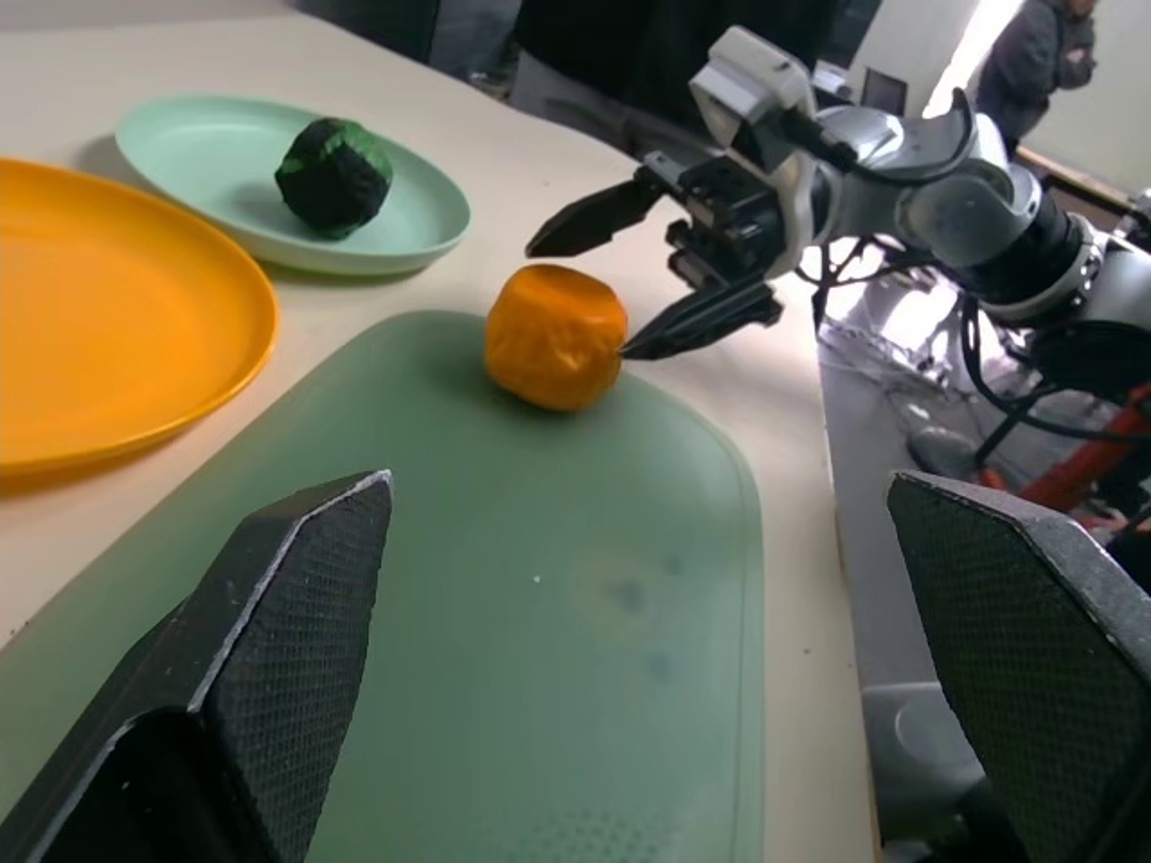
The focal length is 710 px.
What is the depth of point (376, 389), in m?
0.310
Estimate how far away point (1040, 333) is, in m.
0.403
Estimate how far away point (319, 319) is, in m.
0.337
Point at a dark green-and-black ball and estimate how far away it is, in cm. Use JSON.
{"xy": [333, 178], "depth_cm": 37.0}
